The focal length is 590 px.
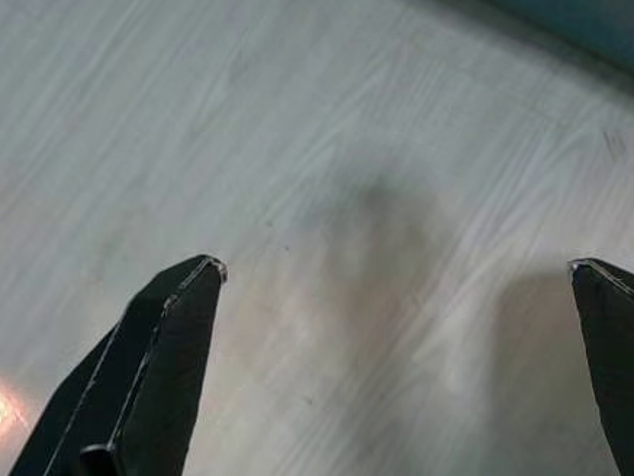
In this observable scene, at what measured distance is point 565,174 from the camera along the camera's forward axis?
44.8 centimetres

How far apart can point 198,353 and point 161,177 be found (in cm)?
47.5

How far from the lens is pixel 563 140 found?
1.484ft

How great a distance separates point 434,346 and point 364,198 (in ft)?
0.432

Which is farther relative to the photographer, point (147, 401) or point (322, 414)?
point (322, 414)

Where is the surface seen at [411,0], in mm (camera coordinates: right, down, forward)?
(84, -209, 508)

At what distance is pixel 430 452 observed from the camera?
0.446m

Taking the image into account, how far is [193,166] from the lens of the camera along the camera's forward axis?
0.545 m

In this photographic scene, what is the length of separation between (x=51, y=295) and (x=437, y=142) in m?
0.376

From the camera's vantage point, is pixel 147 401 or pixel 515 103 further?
pixel 515 103

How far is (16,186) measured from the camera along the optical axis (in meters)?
0.603

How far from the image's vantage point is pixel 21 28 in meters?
0.638

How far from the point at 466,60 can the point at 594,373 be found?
43.0 centimetres

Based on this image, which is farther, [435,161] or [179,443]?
[435,161]

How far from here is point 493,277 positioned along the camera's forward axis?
17.79 inches

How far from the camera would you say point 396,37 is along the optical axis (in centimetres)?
50.6

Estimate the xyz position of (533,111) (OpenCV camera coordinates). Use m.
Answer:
(0.175, -0.102, 0.463)

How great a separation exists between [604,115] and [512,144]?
0.074 meters

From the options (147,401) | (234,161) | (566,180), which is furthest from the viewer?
(234,161)

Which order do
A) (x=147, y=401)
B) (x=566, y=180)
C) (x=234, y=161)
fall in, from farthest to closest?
(x=234, y=161), (x=566, y=180), (x=147, y=401)

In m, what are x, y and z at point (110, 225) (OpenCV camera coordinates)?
(-0.187, -0.012, 0.561)

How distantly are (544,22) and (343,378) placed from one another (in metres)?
0.328

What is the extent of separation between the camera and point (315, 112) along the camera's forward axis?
517mm
